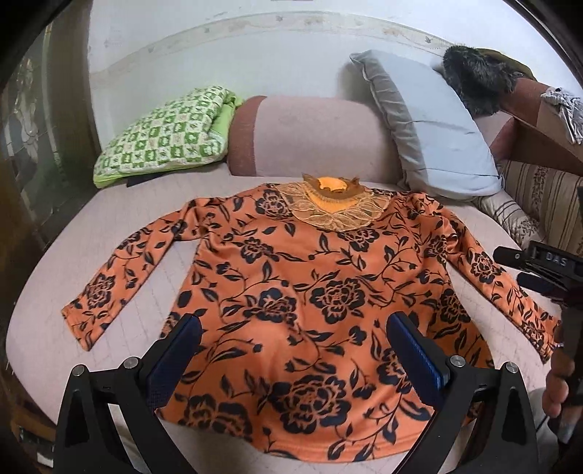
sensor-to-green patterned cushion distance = 542 millimetres.
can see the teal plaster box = No.
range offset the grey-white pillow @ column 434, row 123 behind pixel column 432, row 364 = 405 millimetres.
